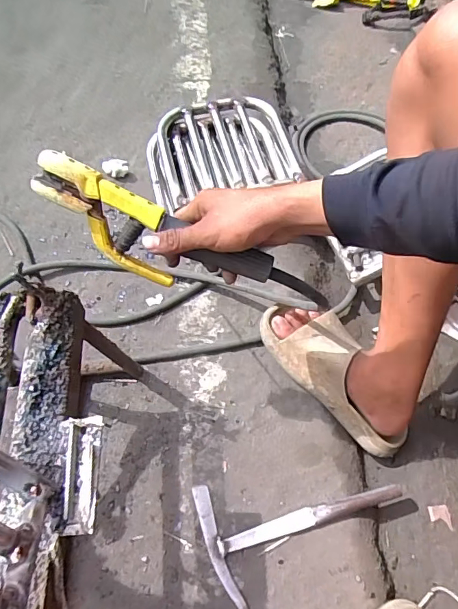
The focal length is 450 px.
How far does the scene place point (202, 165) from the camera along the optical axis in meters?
0.88

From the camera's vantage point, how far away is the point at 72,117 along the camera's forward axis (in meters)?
1.05

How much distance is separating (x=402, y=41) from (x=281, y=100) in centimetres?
42.8

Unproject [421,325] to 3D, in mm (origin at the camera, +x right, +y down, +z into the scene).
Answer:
(239, 26, 554)

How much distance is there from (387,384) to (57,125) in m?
0.91

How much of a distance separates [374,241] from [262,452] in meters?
0.41

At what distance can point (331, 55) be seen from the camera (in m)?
1.22

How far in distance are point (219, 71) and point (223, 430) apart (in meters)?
0.87

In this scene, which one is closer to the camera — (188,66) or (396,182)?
(396,182)

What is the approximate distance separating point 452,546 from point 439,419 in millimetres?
191

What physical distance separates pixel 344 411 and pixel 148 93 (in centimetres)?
86.3

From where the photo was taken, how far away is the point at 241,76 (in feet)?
3.63

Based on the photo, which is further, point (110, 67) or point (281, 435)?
point (110, 67)

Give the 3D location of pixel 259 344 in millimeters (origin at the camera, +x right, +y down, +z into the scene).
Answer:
(51, 68, 754)

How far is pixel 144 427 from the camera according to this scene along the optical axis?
0.70 m

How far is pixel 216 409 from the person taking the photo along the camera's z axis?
71.1 cm

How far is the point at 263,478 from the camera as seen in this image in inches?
26.06

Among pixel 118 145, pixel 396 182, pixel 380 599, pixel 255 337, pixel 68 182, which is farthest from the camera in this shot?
pixel 118 145

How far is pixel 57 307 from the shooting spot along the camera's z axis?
1.658ft

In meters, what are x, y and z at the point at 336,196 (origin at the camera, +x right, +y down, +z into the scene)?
(0.091, -0.091, 0.381)

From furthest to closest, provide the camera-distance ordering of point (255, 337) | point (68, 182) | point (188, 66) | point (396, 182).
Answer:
point (188, 66), point (255, 337), point (68, 182), point (396, 182)

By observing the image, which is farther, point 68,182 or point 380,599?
point 380,599

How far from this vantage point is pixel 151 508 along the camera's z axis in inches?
25.43
